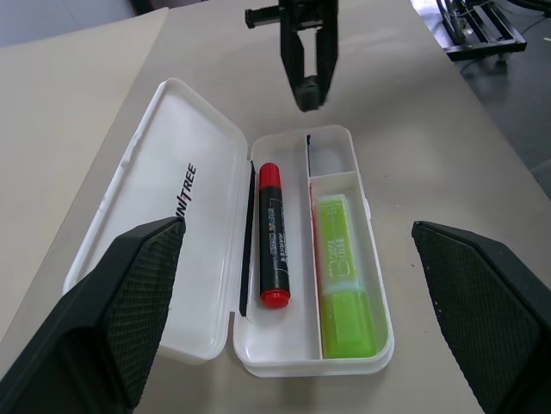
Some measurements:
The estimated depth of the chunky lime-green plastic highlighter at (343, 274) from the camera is 21.4 centimeters.
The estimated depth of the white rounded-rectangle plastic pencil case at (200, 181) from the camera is 25.0 centimeters.
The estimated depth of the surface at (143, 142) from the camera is 21.9 centimeters.
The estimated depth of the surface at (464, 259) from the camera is 7.6 centimeters.
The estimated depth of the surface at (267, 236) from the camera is 24.0 centimeters.
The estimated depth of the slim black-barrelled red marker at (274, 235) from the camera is 24.1 centimeters.
